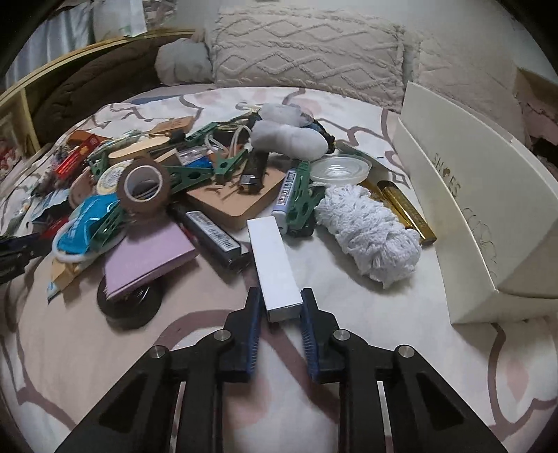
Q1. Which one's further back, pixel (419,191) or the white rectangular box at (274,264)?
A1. pixel (419,191)

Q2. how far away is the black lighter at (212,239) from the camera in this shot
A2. 13.5 cm

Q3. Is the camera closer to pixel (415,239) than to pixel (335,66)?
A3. yes

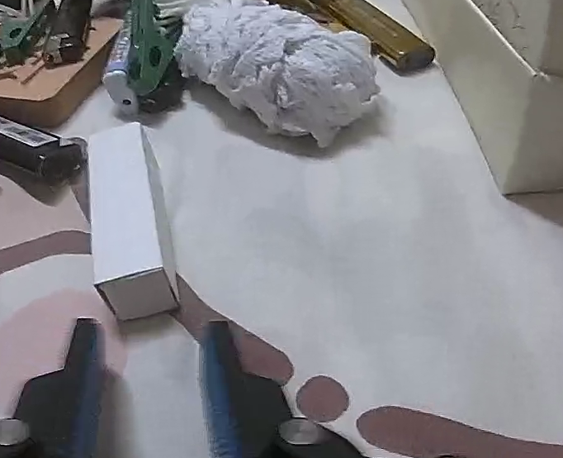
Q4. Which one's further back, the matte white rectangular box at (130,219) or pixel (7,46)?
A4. pixel (7,46)

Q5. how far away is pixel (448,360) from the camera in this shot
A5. 12.7 cm

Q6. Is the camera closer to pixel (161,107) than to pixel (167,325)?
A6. no

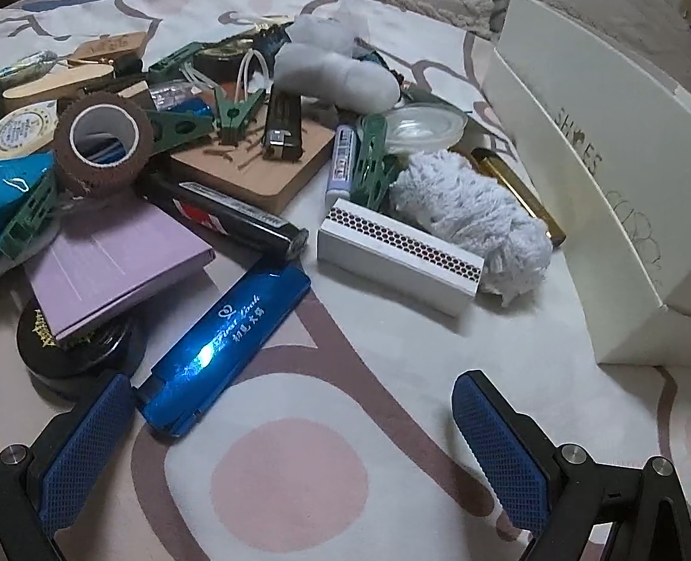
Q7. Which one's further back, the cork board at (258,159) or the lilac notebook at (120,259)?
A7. the cork board

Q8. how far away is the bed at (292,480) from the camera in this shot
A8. 10.1 cm

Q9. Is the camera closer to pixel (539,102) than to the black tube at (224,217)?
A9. no

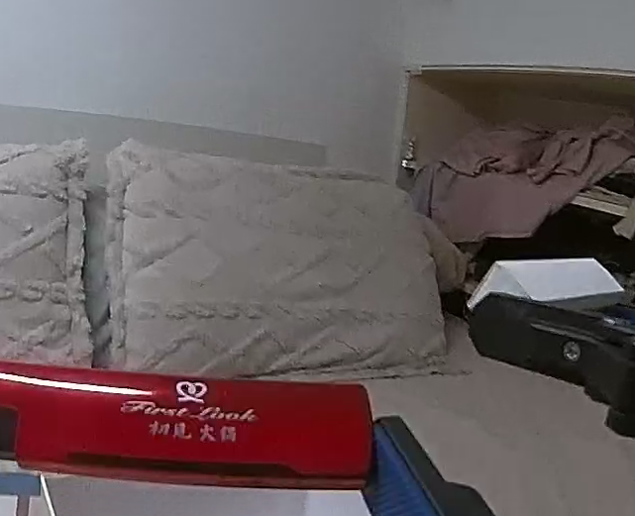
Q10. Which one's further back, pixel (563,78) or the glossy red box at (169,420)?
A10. pixel (563,78)

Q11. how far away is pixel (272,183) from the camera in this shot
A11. 107.3 cm

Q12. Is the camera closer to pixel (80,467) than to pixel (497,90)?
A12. yes

